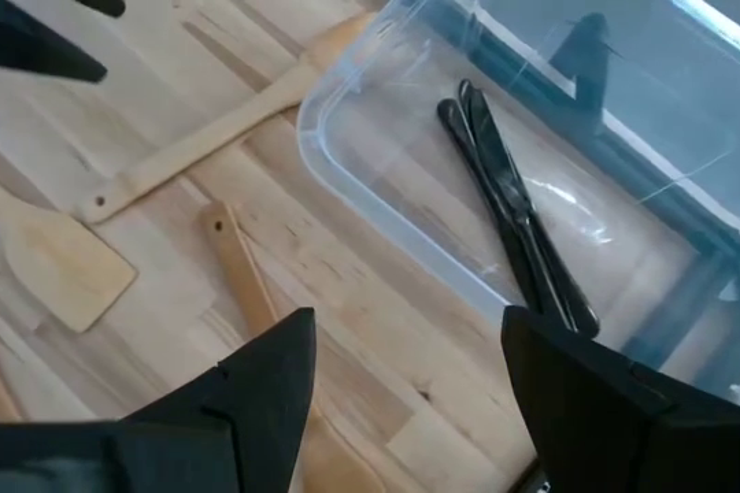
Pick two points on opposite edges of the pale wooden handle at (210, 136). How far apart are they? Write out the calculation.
Physical size ~ 22.0 cm
Opposite edges: (80, 216), (315, 73)
Size in pixels = sqrt((315 - 80)**2 + (216 - 73)**2) = 275 px
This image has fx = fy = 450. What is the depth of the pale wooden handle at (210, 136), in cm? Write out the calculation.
Depth = focal length * physical size / size in pixels = 450 * 22.0 / 275 = 36.0 cm
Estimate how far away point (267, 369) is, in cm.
7.2
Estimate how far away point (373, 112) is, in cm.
36.5
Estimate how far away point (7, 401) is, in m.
0.329
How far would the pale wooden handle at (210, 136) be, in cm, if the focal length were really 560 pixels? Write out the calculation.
Depth = focal length * physical size / size in pixels = 560 * 22.0 / 275 = 44.8 cm
